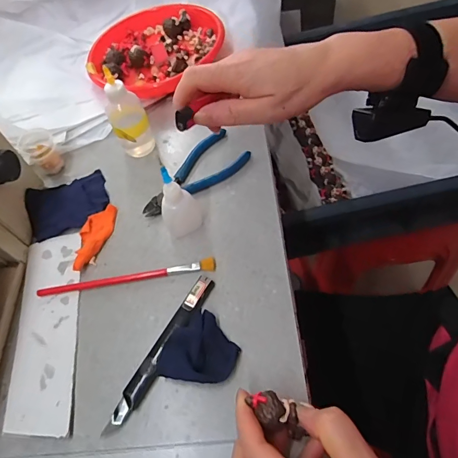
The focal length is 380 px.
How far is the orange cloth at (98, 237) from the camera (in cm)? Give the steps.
Opposite edges: (114, 206), (72, 269)
Actual size across the view ≈ 7.6 cm
Size in the image = sqrt((114 - 72)^2 + (269 - 206)^2) = 76 px
Depth = focal length * actual size / size in the image = 380 * 7.6 / 76 = 38.0 cm
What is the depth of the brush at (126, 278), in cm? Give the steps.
Opposite edges: (37, 291), (215, 263)
Actual size across the view ≈ 16.8 cm
Size in the image = sqrt((215 - 37)^2 + (291 - 263)^2) = 180 px
Depth = focal length * actual size / size in the image = 380 * 16.8 / 180 = 35.5 cm
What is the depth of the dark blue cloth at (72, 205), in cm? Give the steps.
Opposite edges: (28, 217), (108, 195)
Actual size across the view ≈ 8.8 cm
Size in the image = sqrt((108 - 28)^2 + (217 - 195)^2) = 83 px
Depth = focal length * actual size / size in the image = 380 * 8.8 / 83 = 40.3 cm
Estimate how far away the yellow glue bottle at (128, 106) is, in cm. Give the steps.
Opposite edges: (104, 65), (139, 157)
Actual size across the view ≈ 10.3 cm
Size in the image = sqrt((139 - 104)^2 + (157 - 65)^2) = 98 px
Depth = focal length * actual size / size in the image = 380 * 10.3 / 98 = 39.9 cm
